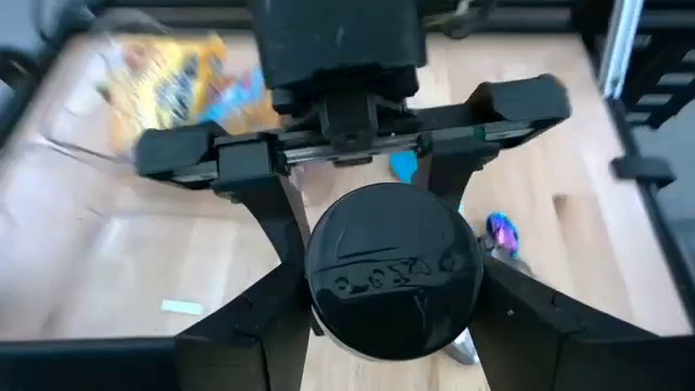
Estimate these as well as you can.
Prompt: farther from camera: pixel column 229, row 207 or pixel column 472, row 299? Answer in a sentence.
Response: The more distant is pixel column 229, row 207.

Prompt: Compute the depth of pixel column 38, row 290 in camera coordinates. Tell me briefly.
Response: About 33.3 cm.

Prompt: If I'm looking through this camera, how far away is pixel column 30, row 53? Tell me briefly.
Response: 44.6 cm, roughly.

Prompt: How far away from the viewer does pixel column 117, row 231 sit? Tell me briefly.
Response: Approximately 35.7 cm.

Prompt: Is pixel column 364, row 275 further away from the camera than pixel column 248, row 20? Return a boolean.
Response: false

